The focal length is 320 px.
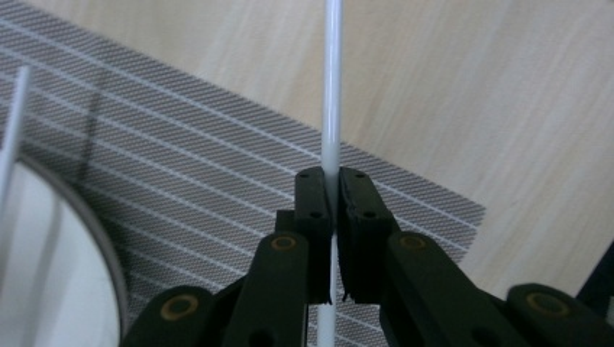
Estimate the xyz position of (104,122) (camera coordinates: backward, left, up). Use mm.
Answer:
(-162, 105, 27)

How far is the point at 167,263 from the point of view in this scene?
0.577ft

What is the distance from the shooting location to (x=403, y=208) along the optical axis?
16.8 cm

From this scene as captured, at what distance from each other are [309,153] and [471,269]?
111 mm

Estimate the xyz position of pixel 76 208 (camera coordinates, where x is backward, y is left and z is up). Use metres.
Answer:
(-0.144, 0.107, -0.016)

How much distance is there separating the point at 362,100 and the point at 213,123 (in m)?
0.077

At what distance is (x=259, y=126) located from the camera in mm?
161

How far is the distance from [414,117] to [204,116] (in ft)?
0.351

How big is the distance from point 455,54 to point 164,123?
150 mm

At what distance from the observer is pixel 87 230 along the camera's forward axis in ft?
0.465

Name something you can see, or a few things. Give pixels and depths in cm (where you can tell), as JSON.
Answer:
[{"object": "placemat", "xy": [180, 158], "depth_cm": 16.5}, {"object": "chopstick", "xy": [332, 87]}]

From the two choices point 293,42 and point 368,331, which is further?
point 368,331

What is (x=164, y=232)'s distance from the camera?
6.79 inches

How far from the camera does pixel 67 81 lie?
158mm

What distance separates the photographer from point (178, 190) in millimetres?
168

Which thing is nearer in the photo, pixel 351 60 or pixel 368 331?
pixel 351 60

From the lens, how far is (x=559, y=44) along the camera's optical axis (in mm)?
152
